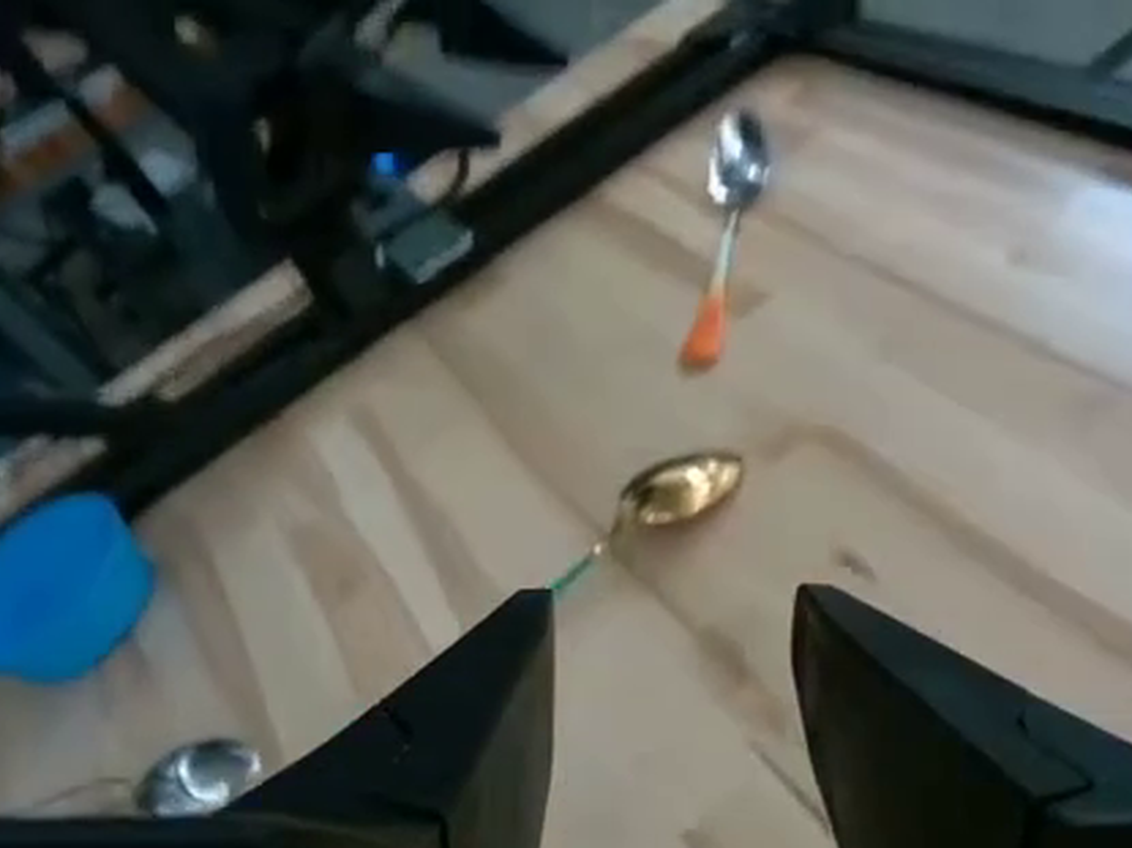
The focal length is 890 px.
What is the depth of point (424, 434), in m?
0.54
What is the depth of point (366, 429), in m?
0.57
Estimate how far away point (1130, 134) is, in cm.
47.0
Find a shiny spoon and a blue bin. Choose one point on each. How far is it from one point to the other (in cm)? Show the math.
Shiny spoon: at (208, 773), depth ≈ 42.9 cm
Blue bin: at (25, 598), depth ≈ 54.4 cm
Difference across the image ≈ 17.9 cm
Depth difference = 54.4 - 42.9 = 11.5 cm
Distance = √(difference across the image² + depth difference²) = √(17.9² + 11.5²) = 21.3 cm
